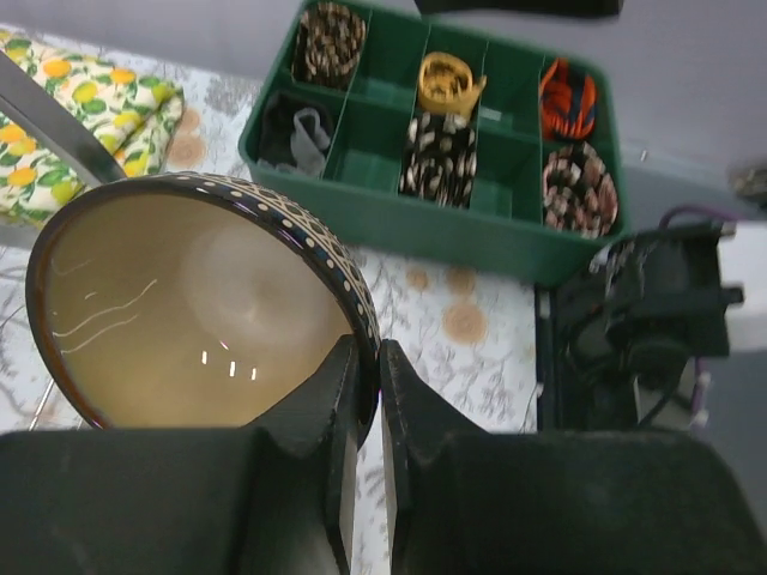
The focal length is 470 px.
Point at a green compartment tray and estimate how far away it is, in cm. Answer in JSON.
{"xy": [499, 236], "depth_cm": 36.6}
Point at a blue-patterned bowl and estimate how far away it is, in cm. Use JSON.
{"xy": [182, 312], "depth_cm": 17.6}
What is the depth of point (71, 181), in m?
0.374
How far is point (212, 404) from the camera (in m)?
0.177
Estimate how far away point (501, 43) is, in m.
0.461
